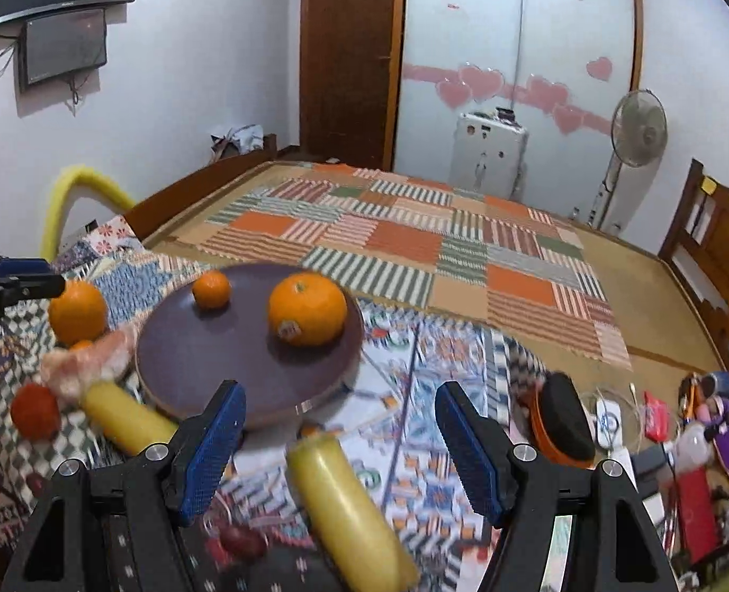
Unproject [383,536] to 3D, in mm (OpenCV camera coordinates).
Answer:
(12, 121, 134)

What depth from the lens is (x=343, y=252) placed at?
762mm

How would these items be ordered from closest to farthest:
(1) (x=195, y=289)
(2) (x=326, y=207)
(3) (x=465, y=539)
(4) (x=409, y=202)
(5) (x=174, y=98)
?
(3) (x=465, y=539), (1) (x=195, y=289), (2) (x=326, y=207), (4) (x=409, y=202), (5) (x=174, y=98)

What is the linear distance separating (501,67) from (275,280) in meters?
1.969

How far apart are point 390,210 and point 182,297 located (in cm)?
77.9

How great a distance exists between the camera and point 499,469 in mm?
68

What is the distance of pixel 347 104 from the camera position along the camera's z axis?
7.798 ft

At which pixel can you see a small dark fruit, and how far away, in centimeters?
[242, 540], 13.2 centimeters

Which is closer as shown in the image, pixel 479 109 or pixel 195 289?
pixel 195 289

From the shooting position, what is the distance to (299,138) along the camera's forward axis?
104.95 inches

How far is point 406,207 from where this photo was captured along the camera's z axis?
1002mm

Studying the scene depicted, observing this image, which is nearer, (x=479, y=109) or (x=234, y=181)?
(x=234, y=181)

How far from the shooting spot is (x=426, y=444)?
8.30 inches

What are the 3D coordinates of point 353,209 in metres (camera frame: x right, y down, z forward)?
(-0.031, -0.257, 0.956)

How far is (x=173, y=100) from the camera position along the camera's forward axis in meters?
1.281

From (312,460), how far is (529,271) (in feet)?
2.547

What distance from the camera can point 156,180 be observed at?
136.6 centimetres

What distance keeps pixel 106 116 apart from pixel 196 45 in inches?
28.87

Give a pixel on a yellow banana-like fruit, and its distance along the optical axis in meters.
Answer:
(351, 517), 0.141 meters
